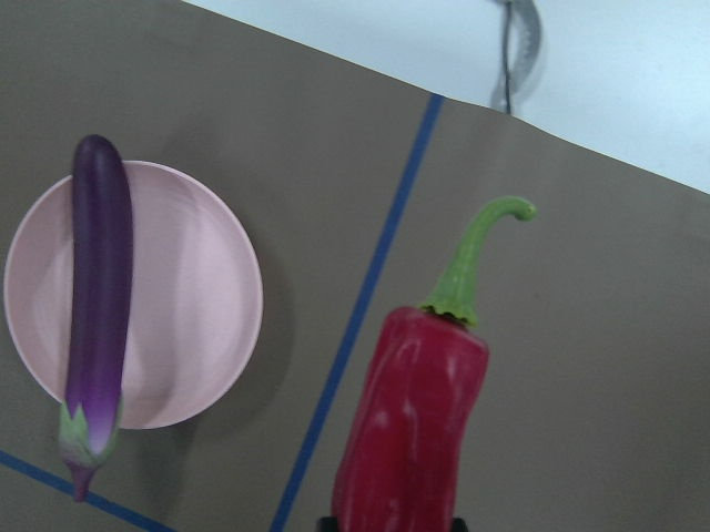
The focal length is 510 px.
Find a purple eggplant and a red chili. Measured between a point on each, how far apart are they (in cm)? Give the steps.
Purple eggplant: at (102, 211), depth: about 36.0 cm
Red chili: at (395, 481), depth: about 12.9 cm
Gap across the image: about 20.9 cm
Depth gap = 36.0 - 12.9 = 23.1 cm
Distance = sqrt(gap across the image^2 + depth gap^2) = sqrt(20.9^2 + 23.1^2) = 31.2 cm
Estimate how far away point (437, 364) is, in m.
0.130
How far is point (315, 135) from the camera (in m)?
0.400
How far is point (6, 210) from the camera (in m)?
0.419
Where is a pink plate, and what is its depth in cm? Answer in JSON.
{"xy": [198, 298], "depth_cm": 40.3}
